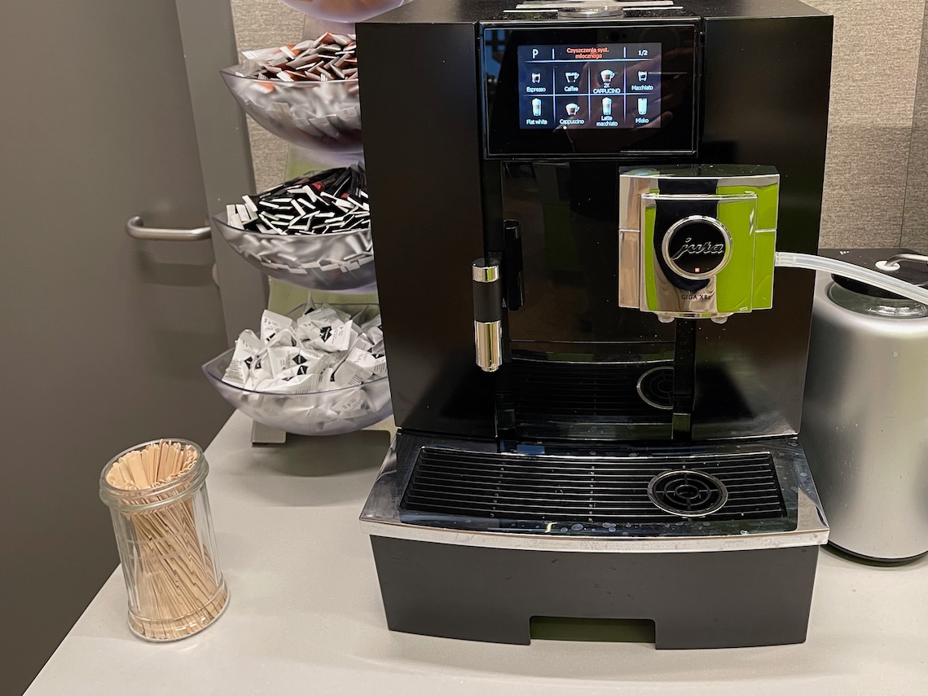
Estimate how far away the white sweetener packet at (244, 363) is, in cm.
91.1
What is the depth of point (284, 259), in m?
0.856
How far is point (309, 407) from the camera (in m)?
0.866
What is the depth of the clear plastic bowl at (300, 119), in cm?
84.0
